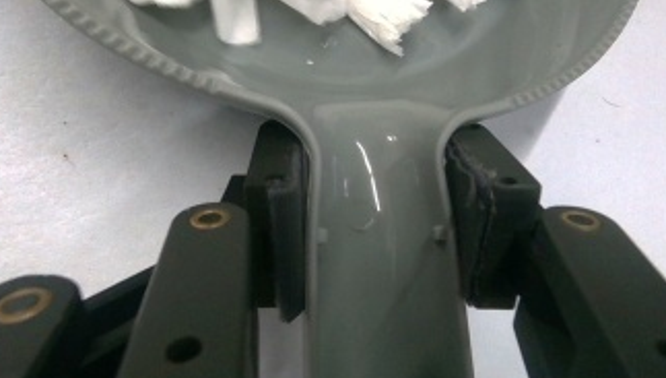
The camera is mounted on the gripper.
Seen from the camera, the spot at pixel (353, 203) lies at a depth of 0.089 meters.
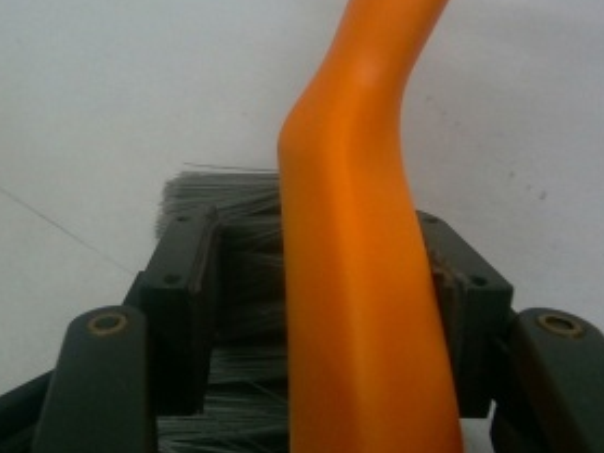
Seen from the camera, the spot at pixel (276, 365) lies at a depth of 0.102 meters.
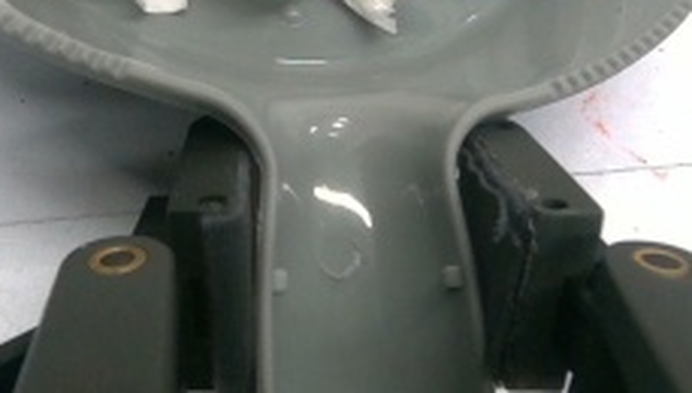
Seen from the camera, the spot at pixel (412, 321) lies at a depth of 0.083 meters.
